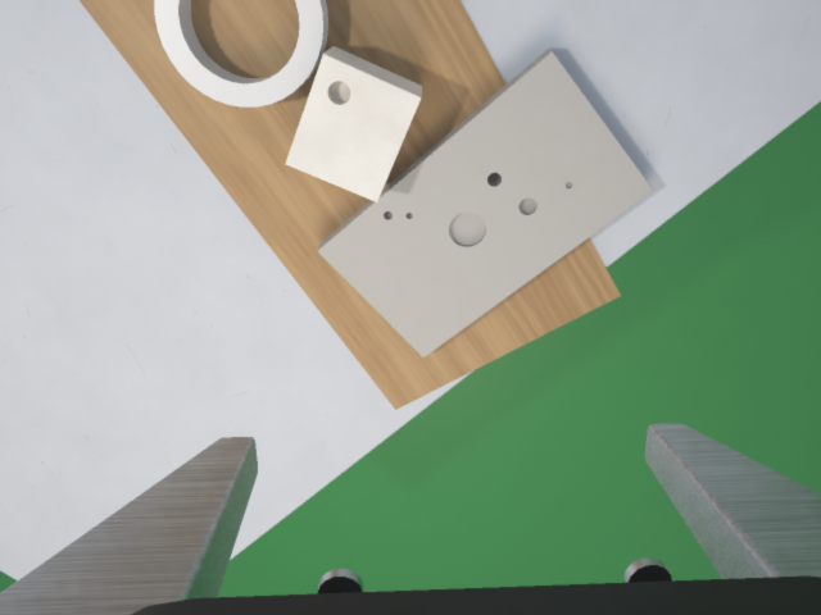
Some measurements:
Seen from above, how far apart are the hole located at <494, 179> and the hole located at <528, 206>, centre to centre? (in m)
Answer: 0.032 m.
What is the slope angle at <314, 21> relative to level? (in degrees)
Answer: 0 deg.
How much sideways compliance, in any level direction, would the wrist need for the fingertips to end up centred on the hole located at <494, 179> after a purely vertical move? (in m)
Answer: 0.064 m.
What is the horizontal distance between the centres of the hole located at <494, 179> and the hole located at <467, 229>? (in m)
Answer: 0.041 m.
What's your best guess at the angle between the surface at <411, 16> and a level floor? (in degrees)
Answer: 0 deg.
